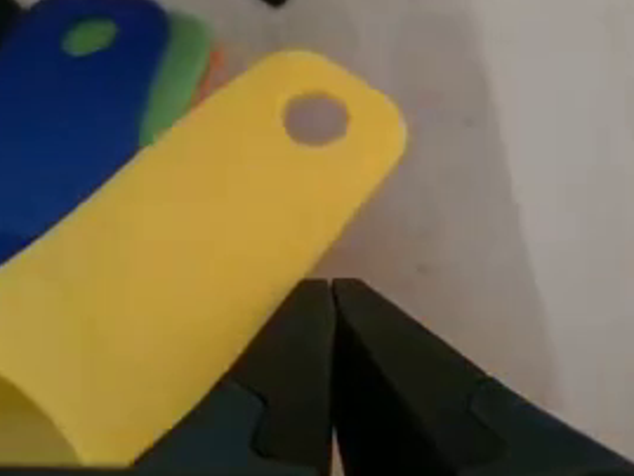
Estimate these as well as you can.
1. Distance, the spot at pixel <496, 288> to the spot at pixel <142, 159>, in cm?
~8.0 cm
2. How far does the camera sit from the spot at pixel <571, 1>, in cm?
~16.5 cm
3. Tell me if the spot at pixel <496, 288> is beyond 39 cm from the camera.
nope
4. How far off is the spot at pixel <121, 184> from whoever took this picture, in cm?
~10.8 cm
